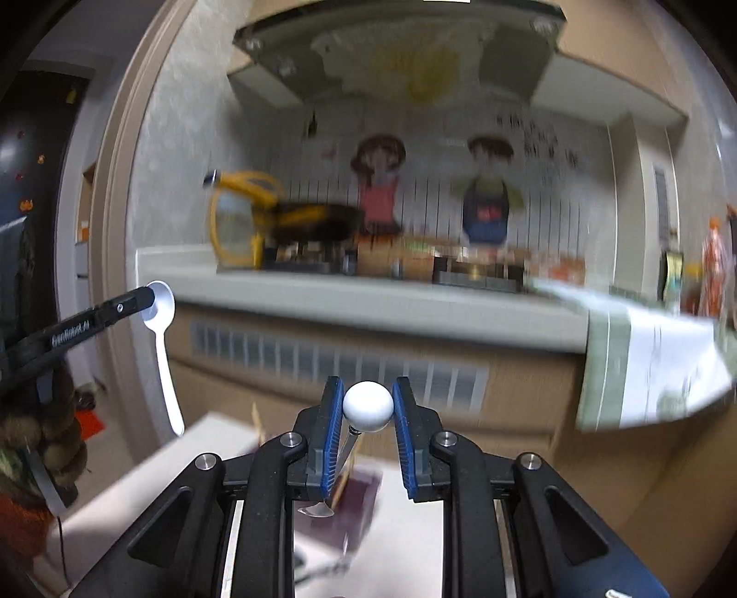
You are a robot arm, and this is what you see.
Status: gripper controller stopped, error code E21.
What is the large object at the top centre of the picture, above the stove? It is a range hood.
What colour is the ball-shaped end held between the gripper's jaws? White.
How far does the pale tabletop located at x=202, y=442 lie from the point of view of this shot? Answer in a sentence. The camera is separated from the pale tabletop located at x=202, y=442 by 46.3 centimetres.
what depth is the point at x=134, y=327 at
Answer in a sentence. Along the camera's viewing axis, the point at x=134, y=327 is 54.3 centimetres out.
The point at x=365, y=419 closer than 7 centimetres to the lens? No
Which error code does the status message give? The status message gives error code E21.
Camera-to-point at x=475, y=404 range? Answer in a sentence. From where the picture was taken, the point at x=475, y=404 is about 40.7 centimetres away.
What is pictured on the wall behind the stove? Two cartoon people are pictured on the wall, one of them wearing a dark apron.
